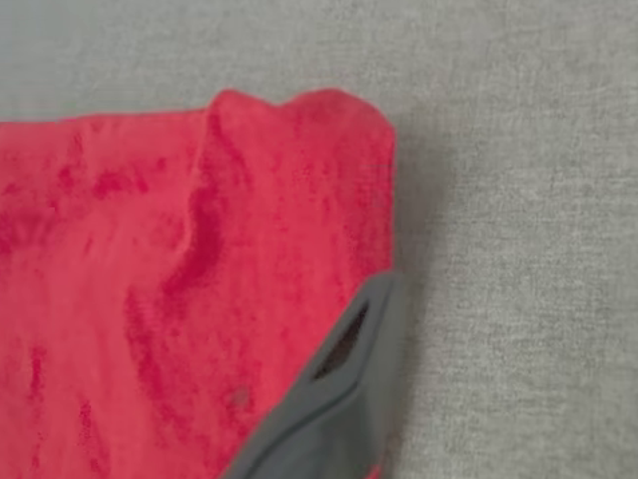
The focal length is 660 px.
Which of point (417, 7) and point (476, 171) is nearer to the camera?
point (476, 171)

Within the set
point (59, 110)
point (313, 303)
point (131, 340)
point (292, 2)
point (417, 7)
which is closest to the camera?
point (313, 303)

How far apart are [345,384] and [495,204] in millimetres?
116

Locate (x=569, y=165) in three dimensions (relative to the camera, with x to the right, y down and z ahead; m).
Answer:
(0.070, -0.022, 0.179)

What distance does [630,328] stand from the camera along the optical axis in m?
0.153

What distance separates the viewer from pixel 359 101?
0.186 metres

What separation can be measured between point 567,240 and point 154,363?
12.6 cm

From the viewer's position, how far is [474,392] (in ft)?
0.559

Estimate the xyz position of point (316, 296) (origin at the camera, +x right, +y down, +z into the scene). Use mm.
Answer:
(0, 15, 182)

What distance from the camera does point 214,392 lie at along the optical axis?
0.202 m

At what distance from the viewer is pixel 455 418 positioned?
6.73 inches

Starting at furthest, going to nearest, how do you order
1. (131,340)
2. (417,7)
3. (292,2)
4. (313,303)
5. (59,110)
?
(59,110) > (292,2) > (417,7) > (131,340) > (313,303)

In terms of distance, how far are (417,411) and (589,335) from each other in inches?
2.02

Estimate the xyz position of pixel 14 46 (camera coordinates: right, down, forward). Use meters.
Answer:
(-0.141, -0.092, 0.366)

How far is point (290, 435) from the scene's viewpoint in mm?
80

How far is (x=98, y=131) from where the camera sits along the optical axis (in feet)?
0.763

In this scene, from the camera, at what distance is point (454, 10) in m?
0.228

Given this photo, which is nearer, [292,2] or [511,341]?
[511,341]

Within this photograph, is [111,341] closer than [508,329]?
No

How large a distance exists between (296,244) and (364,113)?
4.0cm

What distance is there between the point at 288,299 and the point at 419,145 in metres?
0.065

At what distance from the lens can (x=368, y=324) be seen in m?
0.096

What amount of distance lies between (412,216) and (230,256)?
0.053 metres
